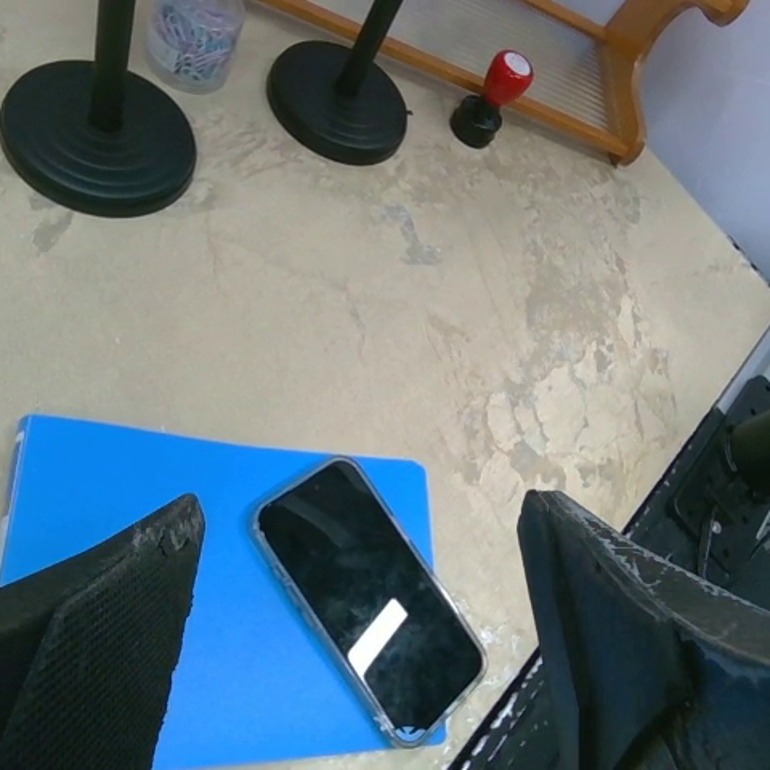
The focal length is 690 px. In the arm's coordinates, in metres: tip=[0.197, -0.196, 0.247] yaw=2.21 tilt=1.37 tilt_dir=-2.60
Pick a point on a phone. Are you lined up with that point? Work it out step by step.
Phone: at (356, 576)
Spot straight below the gripper: (194, 659)
Offset right in the picture ≈ 0.079 m
Offset up in the picture ≈ 0.046 m
Picture right, in the arm's axes = (cos(yaw), sin(yaw)) = (cos(2.21), sin(2.21)) = (-0.597, 0.803)
Picture up, in the arm's axes = (-sin(yaw), cos(yaw)) = (-0.803, -0.597)
Move = offset right × picture right + offset up × picture up = 0.079 × (-0.597, 0.803) + 0.046 × (-0.803, -0.597) = (-0.084, 0.036) m
New position = tip + move = (0.197, -0.196) + (-0.084, 0.036) = (0.113, -0.160) m
Distance to move = √((-0.084)² + 0.036²) = 0.091 m
Lined up (within 0.02 m)? 0.091 ≥ 0.02, so no
